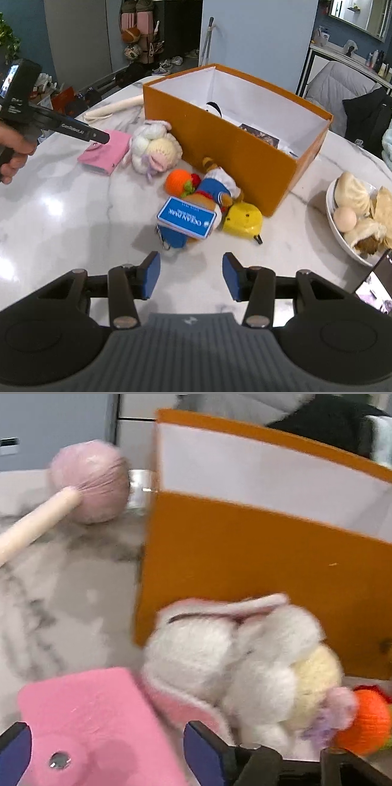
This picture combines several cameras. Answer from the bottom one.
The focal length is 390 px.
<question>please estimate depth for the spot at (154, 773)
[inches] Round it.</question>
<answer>7 in.</answer>
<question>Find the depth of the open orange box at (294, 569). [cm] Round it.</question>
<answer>23 cm.</answer>
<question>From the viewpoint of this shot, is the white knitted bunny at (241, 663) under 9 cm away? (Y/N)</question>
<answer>N.</answer>
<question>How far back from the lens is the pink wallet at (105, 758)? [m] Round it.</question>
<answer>0.18 m.</answer>
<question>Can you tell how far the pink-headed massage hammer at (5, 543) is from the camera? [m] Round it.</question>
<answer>0.27 m.</answer>
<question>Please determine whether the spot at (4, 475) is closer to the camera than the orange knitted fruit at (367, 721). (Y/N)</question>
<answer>N.</answer>
